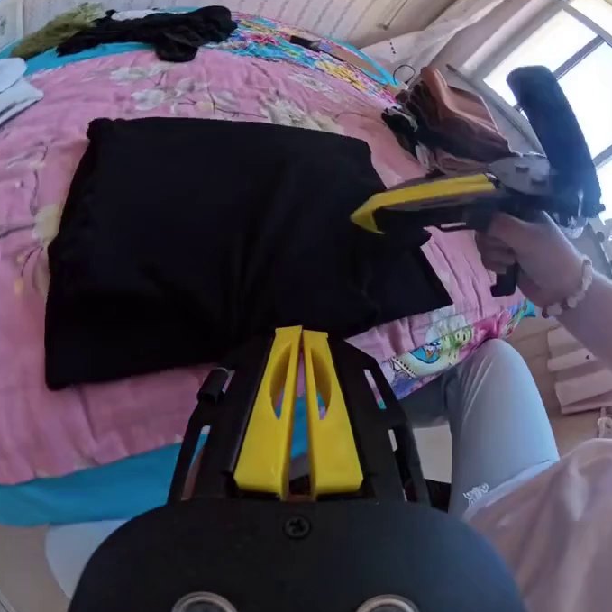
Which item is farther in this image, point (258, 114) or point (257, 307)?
point (258, 114)

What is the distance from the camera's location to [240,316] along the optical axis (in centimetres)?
19.0

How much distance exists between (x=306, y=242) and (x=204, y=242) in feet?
0.305

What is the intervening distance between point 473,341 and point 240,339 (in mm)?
394

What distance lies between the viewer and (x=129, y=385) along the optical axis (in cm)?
14.5

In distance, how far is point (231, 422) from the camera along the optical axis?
0.071 m

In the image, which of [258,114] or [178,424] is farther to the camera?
[258,114]

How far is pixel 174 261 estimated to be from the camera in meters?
0.188

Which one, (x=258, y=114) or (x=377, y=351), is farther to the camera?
(x=258, y=114)

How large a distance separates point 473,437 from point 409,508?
0.371 meters

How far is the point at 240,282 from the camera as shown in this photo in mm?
200

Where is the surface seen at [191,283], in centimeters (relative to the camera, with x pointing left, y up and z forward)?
(8.9, 1.9, 18.6)

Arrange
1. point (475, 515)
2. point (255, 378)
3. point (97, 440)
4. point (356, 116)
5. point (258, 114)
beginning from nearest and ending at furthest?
point (255, 378), point (97, 440), point (475, 515), point (258, 114), point (356, 116)

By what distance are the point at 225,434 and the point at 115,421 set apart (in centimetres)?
13.5

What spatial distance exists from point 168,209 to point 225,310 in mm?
114

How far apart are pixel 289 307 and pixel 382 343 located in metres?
0.112

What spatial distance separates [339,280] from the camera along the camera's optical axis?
9.31 inches

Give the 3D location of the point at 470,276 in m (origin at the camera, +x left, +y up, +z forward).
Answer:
(-0.282, 0.056, 0.382)

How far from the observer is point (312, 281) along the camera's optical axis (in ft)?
0.733

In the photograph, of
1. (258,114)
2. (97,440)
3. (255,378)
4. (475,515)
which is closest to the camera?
(255,378)

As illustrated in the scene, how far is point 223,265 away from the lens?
0.658 feet

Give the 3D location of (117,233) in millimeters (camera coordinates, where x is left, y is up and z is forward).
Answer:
(156, 63, 172)

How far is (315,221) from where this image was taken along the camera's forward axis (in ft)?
0.811
